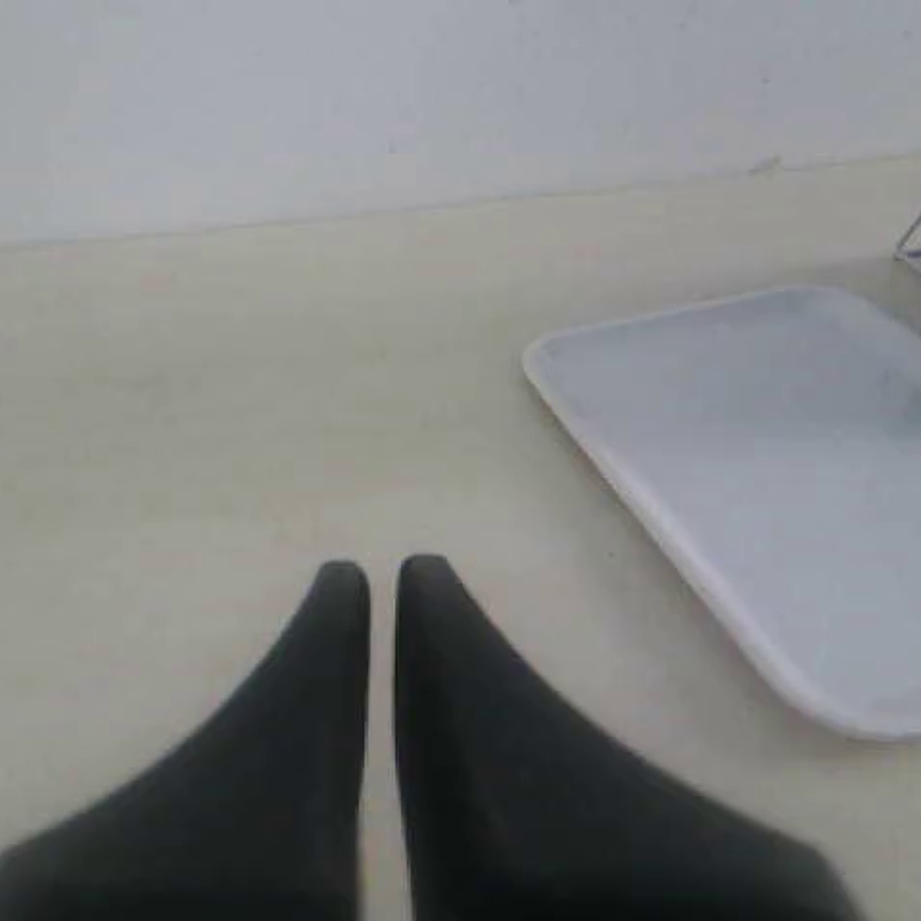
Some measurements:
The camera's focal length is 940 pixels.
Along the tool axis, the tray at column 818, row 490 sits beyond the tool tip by 26 cm.
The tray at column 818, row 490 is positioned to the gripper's right.
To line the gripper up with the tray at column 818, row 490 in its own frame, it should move 18 cm right and 10 cm down.
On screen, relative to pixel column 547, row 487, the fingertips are lower.
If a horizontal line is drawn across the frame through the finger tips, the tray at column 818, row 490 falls above it.
